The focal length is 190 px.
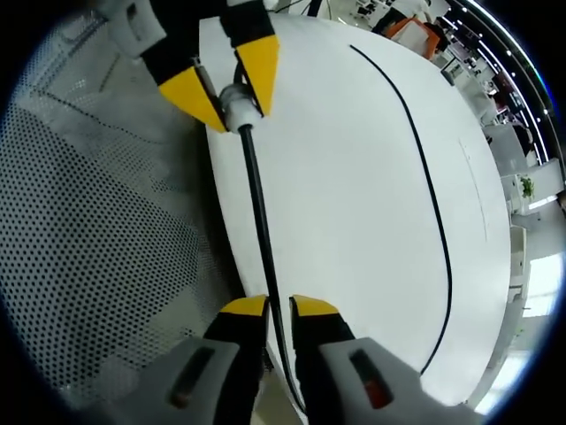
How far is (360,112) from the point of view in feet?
0.70

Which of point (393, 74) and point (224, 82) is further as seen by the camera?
point (393, 74)

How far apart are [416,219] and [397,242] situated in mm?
50

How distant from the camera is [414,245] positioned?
19.1cm

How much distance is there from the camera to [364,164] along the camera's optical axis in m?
0.20

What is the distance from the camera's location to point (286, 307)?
6.00 inches

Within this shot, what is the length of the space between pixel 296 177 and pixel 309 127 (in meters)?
0.07

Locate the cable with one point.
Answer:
[258, 213]

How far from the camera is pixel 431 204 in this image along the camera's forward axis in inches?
8.33

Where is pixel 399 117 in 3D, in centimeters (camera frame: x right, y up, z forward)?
(19.3, 16.2, 23.5)

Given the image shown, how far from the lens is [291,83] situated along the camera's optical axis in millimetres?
202

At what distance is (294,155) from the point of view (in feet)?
0.59

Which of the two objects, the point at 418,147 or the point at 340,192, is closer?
the point at 340,192

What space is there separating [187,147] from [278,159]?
10.0 centimetres

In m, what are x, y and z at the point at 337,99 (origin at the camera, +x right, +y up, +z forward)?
(0.073, 0.157, 0.211)

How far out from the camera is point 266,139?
0.586 ft

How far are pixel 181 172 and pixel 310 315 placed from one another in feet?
0.56

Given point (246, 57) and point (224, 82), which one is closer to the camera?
point (246, 57)
